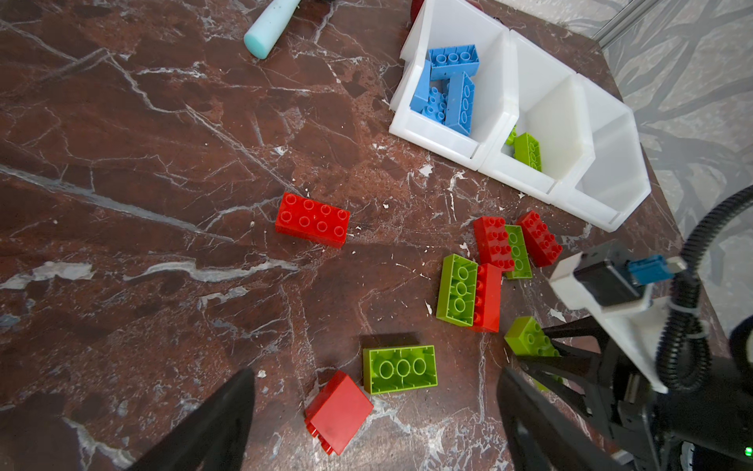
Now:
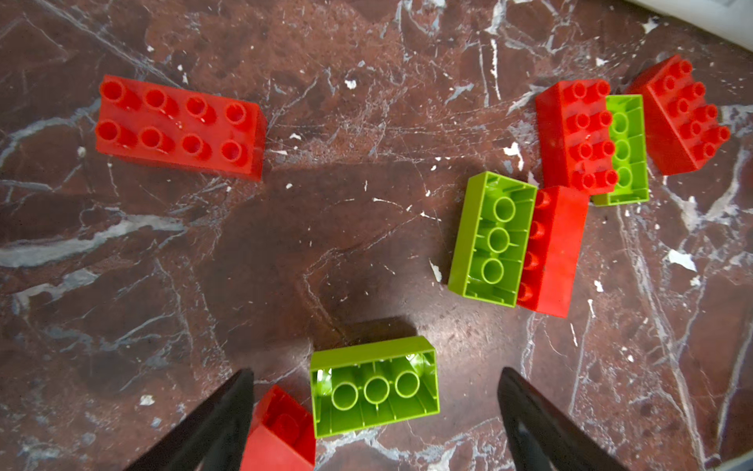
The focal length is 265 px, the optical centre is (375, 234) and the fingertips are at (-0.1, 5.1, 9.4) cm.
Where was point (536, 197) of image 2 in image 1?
[477, 268]
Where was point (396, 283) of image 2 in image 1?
[407, 313]
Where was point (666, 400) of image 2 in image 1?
[563, 403]
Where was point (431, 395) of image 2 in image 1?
[433, 374]
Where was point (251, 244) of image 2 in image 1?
[332, 281]
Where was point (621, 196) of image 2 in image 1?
[519, 274]
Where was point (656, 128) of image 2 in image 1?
[529, 242]
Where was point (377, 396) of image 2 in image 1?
[404, 371]
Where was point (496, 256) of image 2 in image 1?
[461, 297]
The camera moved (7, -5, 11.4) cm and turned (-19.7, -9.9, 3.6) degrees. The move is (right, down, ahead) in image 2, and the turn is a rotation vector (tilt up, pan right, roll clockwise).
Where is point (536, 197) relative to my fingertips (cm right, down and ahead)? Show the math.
Match in image 1: (477, 268)
Lens distortion: small, but non-square pixels can throw off triangulation
Depth: about 14.7 cm
Right of the camera: about 9.0 cm
Down from the camera: about -1.9 cm
From the fingertips = (right, down, depth) - fingertips = (9.0, -1.9, 14.7) - (-0.1, 5.1, 9.4) = (9.1, -7.0, 5.3) cm
Between the fingers? no
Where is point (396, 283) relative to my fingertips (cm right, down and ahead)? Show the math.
Match in image 1: (407, 313)
Lens distortion: small, but non-square pixels can throw off triangulation
Depth: about 15.6 cm
Right of the camera: about 1.3 cm
Down from the camera: about 2.7 cm
From the fingertips = (right, down, depth) - fingertips = (1.3, 2.7, 15.6) - (-0.1, 5.1, 9.4) = (1.4, -2.4, 6.2) cm
Between the fingers? no
